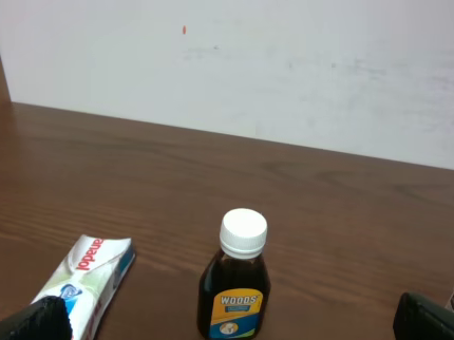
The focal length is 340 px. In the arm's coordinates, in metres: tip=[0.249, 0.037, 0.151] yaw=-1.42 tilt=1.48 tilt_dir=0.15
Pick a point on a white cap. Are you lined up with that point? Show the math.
White cap: at (244, 222)
Where the gripper would land, going straight down: below the image
Error right in the image: about 0.018 m
Error up in the image: about 0.115 m
Image right, in the arm's axes = (cos(yaw), sin(yaw)) = (cos(-1.42), sin(-1.42)) = (0.150, -0.989)
Image up, in the arm's axes = (-sin(yaw), cos(yaw)) = (0.989, 0.150)
Move = error right * image right + error up * image up = 0.018 * (0.150, -0.989) + 0.115 * (0.989, 0.150) = (0.116, -0.001) m
Goal = tip + move = (0.249, 0.037) + (0.116, -0.001) = (0.365, 0.036) m
Length of the move = sqrt(0.116^2 + (-0.001)^2) = 0.116 m
Lined up (within 0.02 m)? 0.116 >= 0.02, so no
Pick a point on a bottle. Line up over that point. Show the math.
Bottle: at (234, 285)
Where the gripper would land, going straight down: below the image
Error right in the image: about 0.017 m
Error up in the image: about 0.101 m
Image right, in the arm's axes = (cos(yaw), sin(yaw)) = (cos(-1.42), sin(-1.42)) = (0.150, -0.989)
Image up, in the arm's axes = (-sin(yaw), cos(yaw)) = (0.989, 0.150)
Move = error right * image right + error up * image up = 0.017 * (0.150, -0.989) + 0.101 * (0.989, 0.150) = (0.102, -0.002) m
Goal = tip + move = (0.249, 0.037) + (0.102, -0.002) = (0.351, 0.035) m
Length of the move = sqrt(0.102^2 + (-0.002)^2) = 0.102 m
Lined up to begin with (within 0.02 m)? 0.102 >= 0.02, so no
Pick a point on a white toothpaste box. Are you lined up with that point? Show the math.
White toothpaste box: at (84, 281)
Where the gripper would land, going straight down: below the image
Error right in the image: about -0.097 m
Error up in the image: about 0.128 m
Image right, in the arm's axes = (cos(yaw), sin(yaw)) = (cos(-1.42), sin(-1.42)) = (0.150, -0.989)
Image up, in the arm's axes = (-sin(yaw), cos(yaw)) = (0.989, 0.150)
Move = error right * image right + error up * image up = -0.097 * (0.150, -0.989) + 0.128 * (0.989, 0.150) = (0.112, 0.115) m
Goal = tip + move = (0.249, 0.037) + (0.112, 0.115) = (0.361, 0.152) m
Length of the move = sqrt(0.112^2 + 0.115^2) = 0.161 m
Lined up (within 0.02 m)? 0.161 >= 0.02, so no
